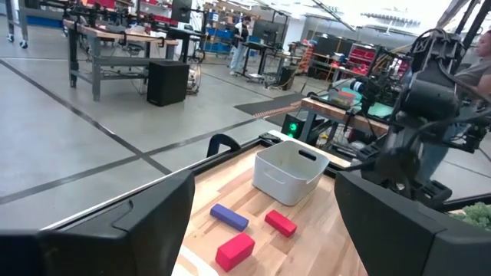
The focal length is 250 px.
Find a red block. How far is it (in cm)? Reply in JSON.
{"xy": [234, 251], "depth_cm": 39.0}
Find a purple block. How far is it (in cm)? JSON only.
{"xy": [220, 211], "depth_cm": 48.8}
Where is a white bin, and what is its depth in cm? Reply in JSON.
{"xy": [290, 165], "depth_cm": 73.7}
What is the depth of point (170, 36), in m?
3.78
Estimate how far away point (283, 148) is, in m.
0.72
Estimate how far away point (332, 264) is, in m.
0.45
